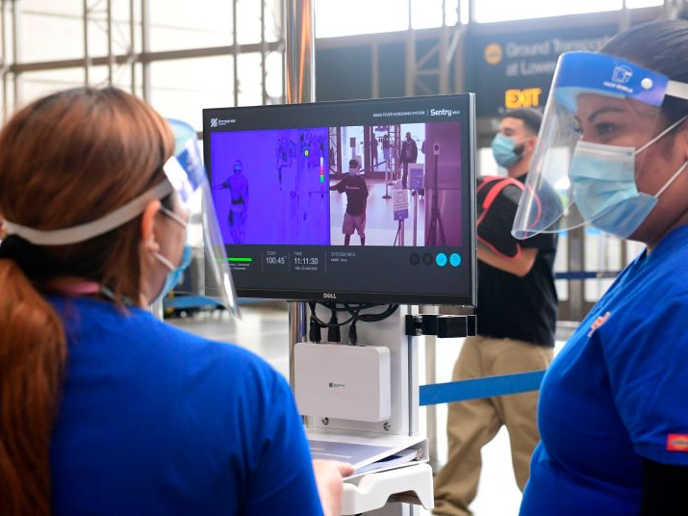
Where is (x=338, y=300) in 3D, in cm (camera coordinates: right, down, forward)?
(-1, 9, 221)

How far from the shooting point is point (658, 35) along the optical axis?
1.55 m

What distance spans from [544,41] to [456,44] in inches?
45.2

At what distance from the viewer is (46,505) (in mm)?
1085

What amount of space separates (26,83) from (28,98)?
12.2 metres

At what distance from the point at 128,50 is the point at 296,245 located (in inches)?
416

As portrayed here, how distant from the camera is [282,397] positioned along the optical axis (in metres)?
1.18

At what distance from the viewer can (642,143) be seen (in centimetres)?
153

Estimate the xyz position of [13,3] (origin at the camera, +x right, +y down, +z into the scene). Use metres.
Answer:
(-4.25, -3.28, 12.85)

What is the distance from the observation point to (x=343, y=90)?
10096 millimetres

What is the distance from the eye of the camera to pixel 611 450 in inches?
56.3

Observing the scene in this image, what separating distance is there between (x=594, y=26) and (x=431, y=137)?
7075 mm

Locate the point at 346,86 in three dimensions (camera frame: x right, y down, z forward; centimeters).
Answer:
(3, -173, 1010)

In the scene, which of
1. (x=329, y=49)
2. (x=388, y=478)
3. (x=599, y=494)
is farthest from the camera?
(x=329, y=49)

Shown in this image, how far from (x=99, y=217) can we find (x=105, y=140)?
0.29ft

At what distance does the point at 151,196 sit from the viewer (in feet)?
3.88

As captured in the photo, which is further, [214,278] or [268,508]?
[214,278]

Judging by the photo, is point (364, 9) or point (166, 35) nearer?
point (364, 9)

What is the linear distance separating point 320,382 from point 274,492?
112 centimetres

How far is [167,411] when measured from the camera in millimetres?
1112

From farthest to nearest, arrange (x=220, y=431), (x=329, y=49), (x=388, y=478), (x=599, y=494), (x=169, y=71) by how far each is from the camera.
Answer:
(x=169, y=71) → (x=329, y=49) → (x=388, y=478) → (x=599, y=494) → (x=220, y=431)

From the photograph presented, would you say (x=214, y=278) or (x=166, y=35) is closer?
(x=214, y=278)

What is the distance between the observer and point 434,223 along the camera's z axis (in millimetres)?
2081
